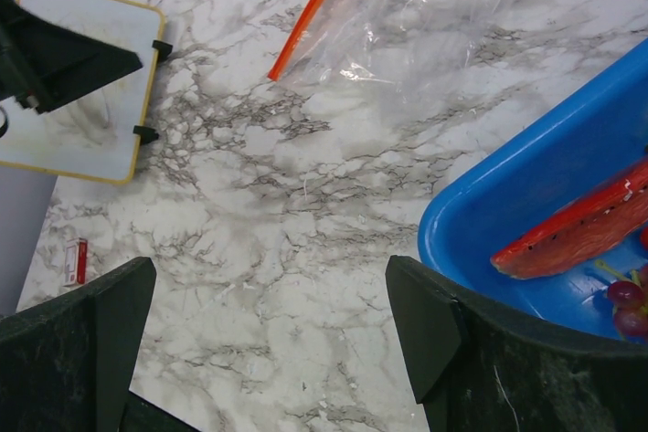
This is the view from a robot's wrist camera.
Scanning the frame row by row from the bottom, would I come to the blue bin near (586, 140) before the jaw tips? Nope.
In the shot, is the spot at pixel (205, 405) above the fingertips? Nope.
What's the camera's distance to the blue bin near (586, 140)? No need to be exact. 25 cm.
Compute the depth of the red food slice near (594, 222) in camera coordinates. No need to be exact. 28 cm.
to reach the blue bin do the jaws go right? Yep.
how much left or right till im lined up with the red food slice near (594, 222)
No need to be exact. 22 cm to the right.
